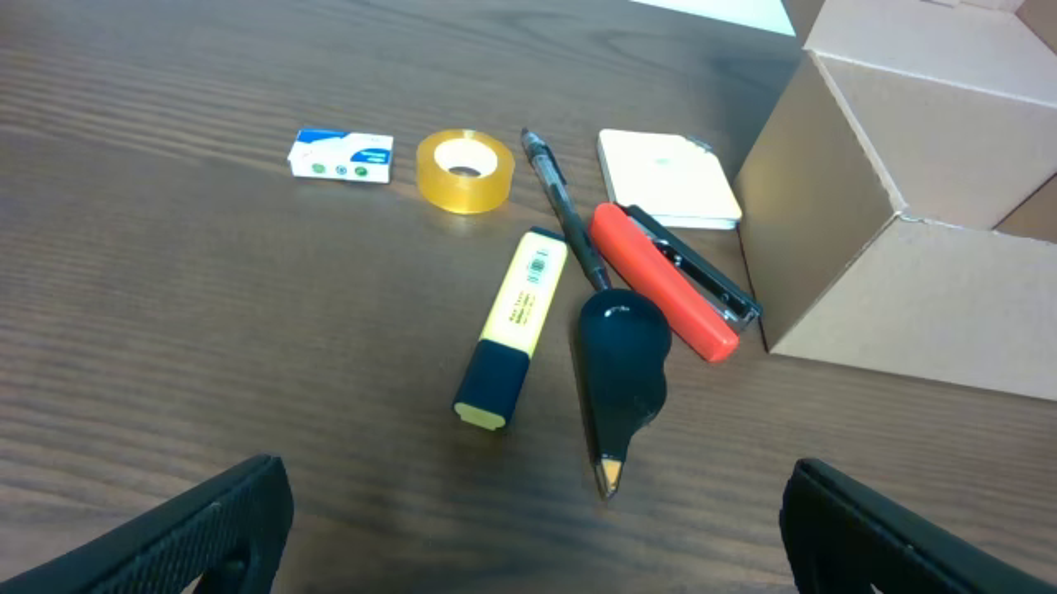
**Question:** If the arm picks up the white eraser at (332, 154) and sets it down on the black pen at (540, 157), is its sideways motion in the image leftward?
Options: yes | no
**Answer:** no

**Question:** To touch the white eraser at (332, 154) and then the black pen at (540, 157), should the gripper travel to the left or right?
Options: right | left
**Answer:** right

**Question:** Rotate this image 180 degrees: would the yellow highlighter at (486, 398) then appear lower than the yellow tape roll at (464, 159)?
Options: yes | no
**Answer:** no

